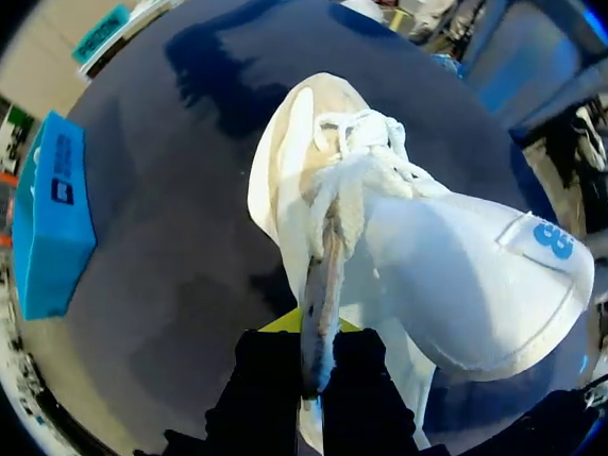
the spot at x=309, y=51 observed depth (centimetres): 26.9
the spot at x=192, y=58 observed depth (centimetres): 29.8
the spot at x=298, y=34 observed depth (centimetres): 27.8
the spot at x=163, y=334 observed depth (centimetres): 23.7
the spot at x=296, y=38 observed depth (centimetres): 27.7
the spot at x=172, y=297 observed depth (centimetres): 24.1
